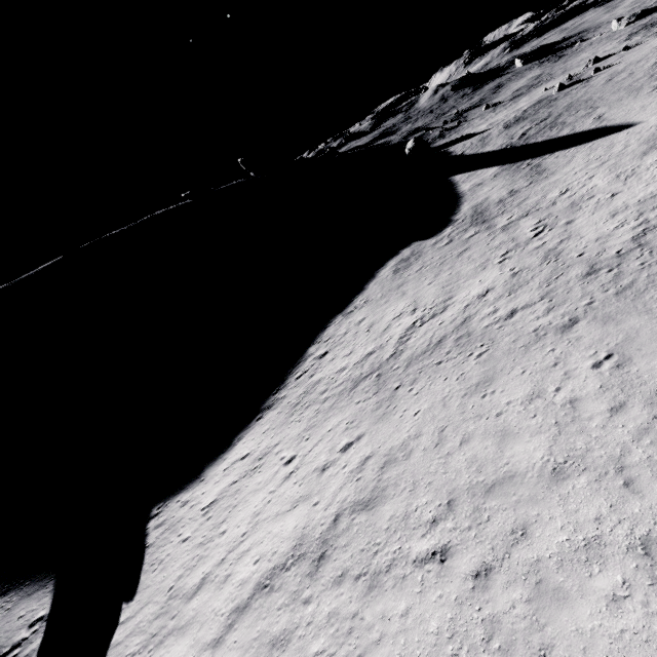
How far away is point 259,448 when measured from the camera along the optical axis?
18703 mm

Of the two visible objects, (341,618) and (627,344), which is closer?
(341,618)

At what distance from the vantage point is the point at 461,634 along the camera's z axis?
6984 millimetres

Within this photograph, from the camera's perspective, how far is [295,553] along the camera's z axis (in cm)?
1135

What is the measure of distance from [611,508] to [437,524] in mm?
4026

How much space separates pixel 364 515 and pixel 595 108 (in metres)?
46.0

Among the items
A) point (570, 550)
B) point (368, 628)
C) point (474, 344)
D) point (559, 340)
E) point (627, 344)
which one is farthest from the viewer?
point (474, 344)

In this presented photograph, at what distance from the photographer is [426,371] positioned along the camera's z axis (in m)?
15.4

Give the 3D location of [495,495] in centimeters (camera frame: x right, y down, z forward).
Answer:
(455, 455, 896)

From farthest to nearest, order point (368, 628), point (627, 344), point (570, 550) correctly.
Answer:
point (627, 344) > point (368, 628) > point (570, 550)

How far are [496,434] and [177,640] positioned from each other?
1284cm

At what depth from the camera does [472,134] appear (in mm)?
54156

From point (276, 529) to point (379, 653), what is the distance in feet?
20.2

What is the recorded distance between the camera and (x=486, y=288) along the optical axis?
18422 millimetres

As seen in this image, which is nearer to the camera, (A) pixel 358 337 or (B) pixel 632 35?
(A) pixel 358 337

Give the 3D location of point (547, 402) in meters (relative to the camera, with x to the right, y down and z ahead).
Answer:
(6.93, 2.35, 10.39)

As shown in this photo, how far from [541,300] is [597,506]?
979cm

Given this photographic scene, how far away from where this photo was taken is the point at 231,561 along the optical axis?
12859mm

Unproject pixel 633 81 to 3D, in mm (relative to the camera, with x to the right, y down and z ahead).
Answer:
(31522, -25483, 33906)

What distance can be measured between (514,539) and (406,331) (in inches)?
500

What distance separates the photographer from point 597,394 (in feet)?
31.7

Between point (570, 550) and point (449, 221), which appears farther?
point (449, 221)

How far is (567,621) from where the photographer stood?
627 centimetres
